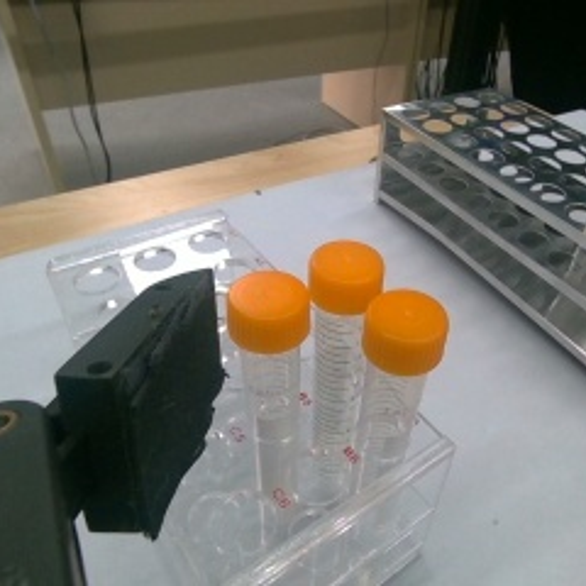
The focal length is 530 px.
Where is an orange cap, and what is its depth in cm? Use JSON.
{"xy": [404, 323], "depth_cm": 12.7}
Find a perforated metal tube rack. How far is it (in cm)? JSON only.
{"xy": [491, 174], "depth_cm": 29.4}
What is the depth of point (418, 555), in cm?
20.6
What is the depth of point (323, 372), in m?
0.16
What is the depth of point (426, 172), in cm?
35.2
